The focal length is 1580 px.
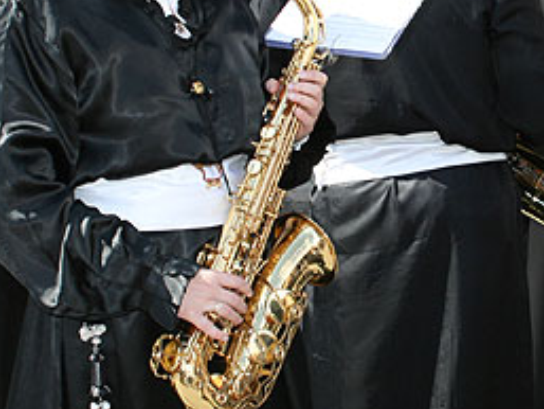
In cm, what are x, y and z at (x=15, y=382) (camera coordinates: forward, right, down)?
(319, -50, 35)

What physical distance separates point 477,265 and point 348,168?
45cm

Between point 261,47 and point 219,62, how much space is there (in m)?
0.20

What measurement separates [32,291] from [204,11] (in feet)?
2.19

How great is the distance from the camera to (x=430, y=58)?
421 centimetres

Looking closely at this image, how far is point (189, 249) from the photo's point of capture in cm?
310

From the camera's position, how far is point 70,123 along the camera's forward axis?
9.95ft

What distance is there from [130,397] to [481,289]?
146 centimetres

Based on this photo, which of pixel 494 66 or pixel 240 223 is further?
pixel 494 66

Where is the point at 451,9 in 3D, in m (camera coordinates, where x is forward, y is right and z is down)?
(4.23, 0.49, -0.53)

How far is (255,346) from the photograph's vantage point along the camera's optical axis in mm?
3067

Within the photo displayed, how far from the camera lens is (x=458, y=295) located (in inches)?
167

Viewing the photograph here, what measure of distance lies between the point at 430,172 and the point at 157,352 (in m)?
1.46

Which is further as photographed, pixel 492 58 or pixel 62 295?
pixel 492 58

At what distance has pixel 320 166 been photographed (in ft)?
14.6

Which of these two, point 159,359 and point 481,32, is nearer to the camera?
point 159,359

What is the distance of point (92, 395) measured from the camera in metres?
3.07

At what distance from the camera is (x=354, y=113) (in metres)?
4.27

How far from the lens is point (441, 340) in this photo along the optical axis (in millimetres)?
4273

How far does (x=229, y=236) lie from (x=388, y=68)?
1236 millimetres

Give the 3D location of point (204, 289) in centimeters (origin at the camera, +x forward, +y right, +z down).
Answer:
(290, -12, 15)
